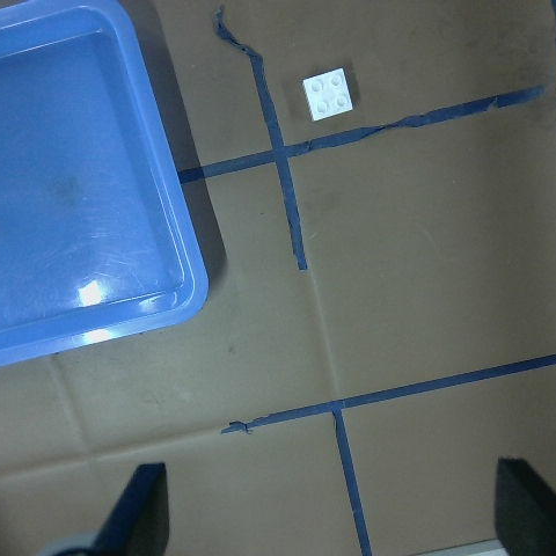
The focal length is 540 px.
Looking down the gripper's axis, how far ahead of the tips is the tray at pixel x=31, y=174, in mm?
301mm.
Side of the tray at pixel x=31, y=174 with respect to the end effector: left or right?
Pretty sure it's left.
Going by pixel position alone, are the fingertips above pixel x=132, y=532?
Yes.
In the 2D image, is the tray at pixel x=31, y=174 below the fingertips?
No.
